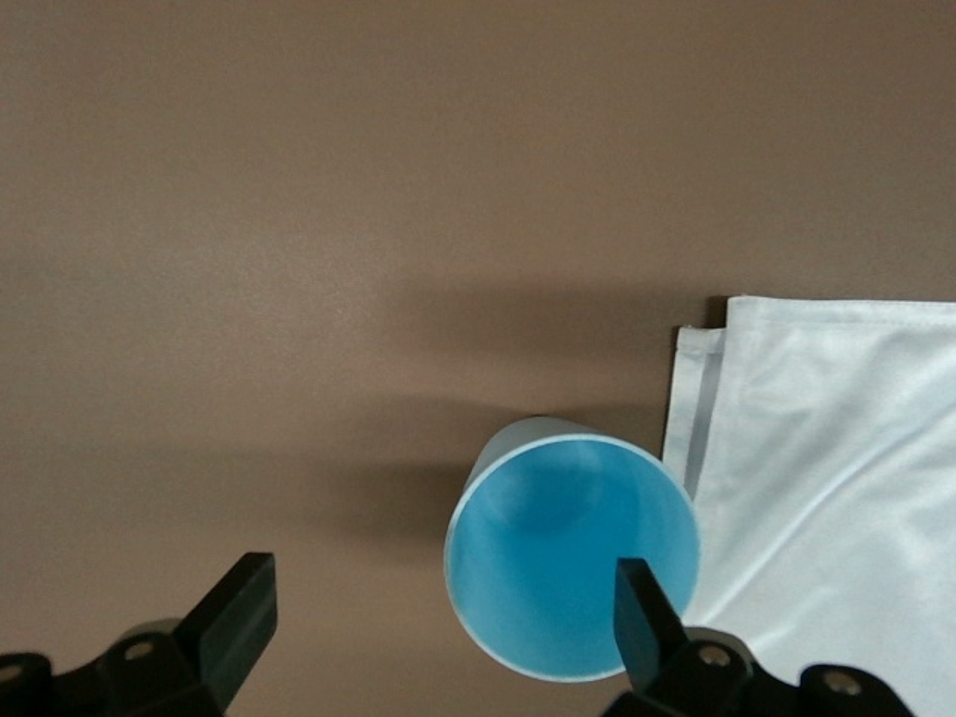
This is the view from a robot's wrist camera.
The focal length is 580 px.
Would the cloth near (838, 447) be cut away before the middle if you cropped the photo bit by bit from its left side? No.
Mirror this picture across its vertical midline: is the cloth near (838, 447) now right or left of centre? Left.
